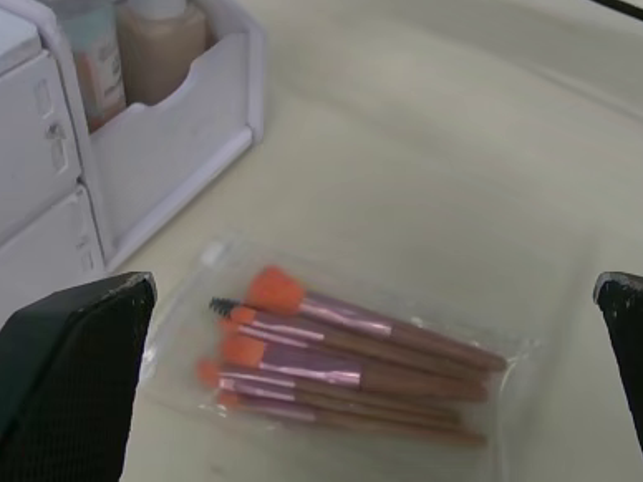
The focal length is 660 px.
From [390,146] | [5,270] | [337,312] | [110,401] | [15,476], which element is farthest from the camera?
[390,146]

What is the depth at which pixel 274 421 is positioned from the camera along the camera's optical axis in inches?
9.35

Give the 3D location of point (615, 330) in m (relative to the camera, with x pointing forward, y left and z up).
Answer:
(0.096, -0.043, -0.013)

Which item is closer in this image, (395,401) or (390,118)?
(395,401)

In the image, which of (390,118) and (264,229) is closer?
(264,229)

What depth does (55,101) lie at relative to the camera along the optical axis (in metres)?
0.200

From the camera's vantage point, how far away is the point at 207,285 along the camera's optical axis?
0.907 ft

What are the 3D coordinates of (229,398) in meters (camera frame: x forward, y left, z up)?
(0.241, 0.034, -0.058)

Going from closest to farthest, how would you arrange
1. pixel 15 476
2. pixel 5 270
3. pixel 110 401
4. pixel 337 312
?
pixel 15 476 < pixel 110 401 < pixel 5 270 < pixel 337 312

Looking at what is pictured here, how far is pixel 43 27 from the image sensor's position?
0.190m

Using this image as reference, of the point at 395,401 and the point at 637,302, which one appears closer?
the point at 637,302

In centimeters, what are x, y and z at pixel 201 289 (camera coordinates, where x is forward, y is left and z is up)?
(27.5, 5.1, -2.0)

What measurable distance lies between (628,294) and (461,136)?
0.279 m

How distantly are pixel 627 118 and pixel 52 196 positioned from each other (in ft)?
1.069

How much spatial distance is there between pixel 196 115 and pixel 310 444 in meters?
0.147

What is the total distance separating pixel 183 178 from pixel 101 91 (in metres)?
0.057

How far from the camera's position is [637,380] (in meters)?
0.090

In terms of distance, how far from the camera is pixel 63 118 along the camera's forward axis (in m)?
0.206

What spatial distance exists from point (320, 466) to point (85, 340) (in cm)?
17.0

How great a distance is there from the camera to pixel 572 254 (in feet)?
1.008

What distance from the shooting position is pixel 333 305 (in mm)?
270

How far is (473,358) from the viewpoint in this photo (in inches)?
10.20

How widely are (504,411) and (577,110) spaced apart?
0.217 meters
